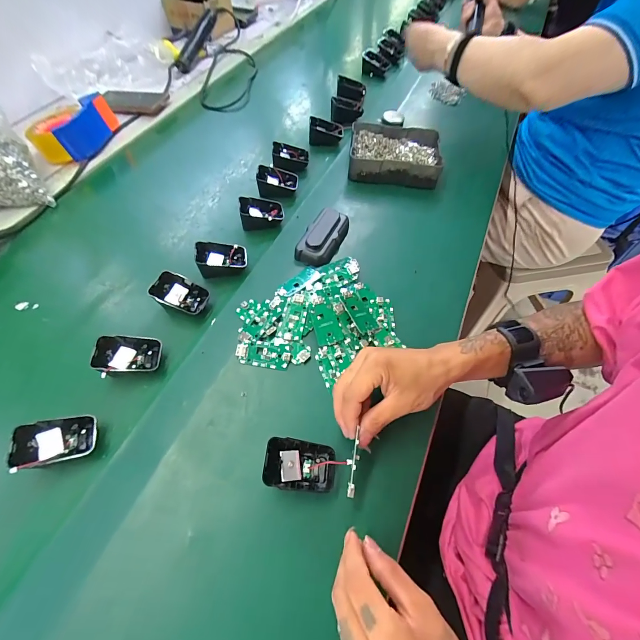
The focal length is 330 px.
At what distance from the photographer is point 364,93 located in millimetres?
723

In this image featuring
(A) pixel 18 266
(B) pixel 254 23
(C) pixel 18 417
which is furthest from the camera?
(B) pixel 254 23

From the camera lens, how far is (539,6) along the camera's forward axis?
1191 mm

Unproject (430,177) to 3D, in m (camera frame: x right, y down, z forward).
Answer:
(0.192, -0.246, 0.570)

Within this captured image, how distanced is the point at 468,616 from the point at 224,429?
14.53 inches

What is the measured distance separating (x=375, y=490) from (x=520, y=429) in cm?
28.8

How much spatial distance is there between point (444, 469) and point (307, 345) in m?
0.288

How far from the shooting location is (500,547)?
369mm

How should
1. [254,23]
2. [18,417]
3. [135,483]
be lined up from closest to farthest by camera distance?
[135,483]
[18,417]
[254,23]

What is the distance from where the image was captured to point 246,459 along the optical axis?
1.123 ft

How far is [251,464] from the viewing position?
1.117 ft

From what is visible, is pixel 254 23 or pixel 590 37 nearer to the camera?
pixel 590 37

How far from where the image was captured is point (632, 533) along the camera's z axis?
0.207 metres

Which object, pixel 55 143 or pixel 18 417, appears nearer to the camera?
pixel 18 417

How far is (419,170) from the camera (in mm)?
565

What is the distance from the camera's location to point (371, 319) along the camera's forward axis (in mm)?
425

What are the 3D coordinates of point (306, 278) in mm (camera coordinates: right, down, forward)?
(-18, -58, 457)

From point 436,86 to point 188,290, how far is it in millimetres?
754

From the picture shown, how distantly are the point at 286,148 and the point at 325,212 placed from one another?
17.3cm

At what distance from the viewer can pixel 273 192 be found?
56.3 centimetres

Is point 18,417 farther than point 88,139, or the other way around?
point 88,139

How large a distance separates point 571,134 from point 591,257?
0.338 metres

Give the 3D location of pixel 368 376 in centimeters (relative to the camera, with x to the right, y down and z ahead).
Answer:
(4.5, 5.2, 30.6)
